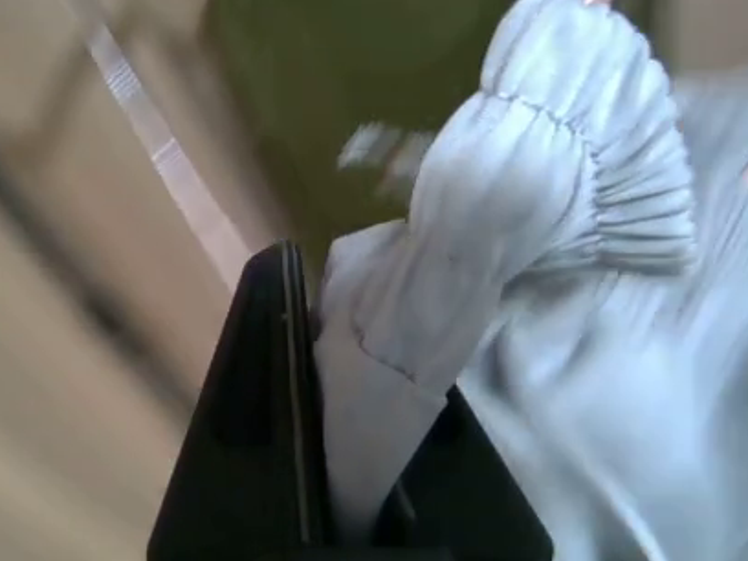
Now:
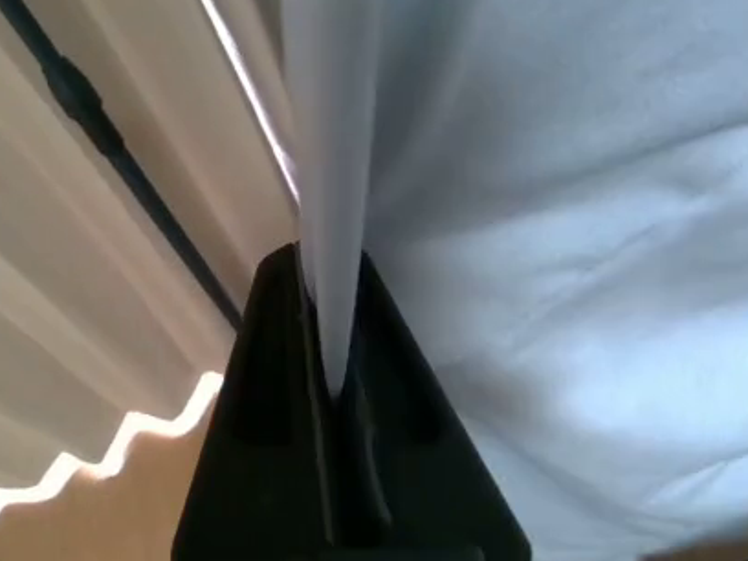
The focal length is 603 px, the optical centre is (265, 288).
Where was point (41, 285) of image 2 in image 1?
[68, 484]
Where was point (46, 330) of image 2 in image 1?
[72, 529]
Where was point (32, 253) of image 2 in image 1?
[59, 454]
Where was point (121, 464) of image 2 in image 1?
out of view
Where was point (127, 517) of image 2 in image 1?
out of view
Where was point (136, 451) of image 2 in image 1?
out of view
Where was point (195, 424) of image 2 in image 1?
out of view
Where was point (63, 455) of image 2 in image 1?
out of view
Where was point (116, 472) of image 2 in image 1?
out of view
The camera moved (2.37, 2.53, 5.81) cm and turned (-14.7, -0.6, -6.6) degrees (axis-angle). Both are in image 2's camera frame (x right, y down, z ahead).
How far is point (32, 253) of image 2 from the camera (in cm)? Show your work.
Same point in image 1: (59, 454)
Lens distortion: small
Corrected for the turn = (59, 454) rotated by (14.7, 0.6, 6.6) degrees = (64, 272)
Shift in x = 64 - 32 = 32 px
Pixels from centre = 64 - 265 = -201 px
Depth = (focal length * move right - pixels from centre * move ahead) / shift = (603 * 2.37 - (-201) * 5.81) / 32 = (1429.11 - (-1167.81)) / 32 = 2596.92 / 32 = 81.2 cm
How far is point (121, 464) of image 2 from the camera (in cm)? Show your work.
Same point in image 1: out of view, so can't triangulate
Estimated depth: about 126.8 cm
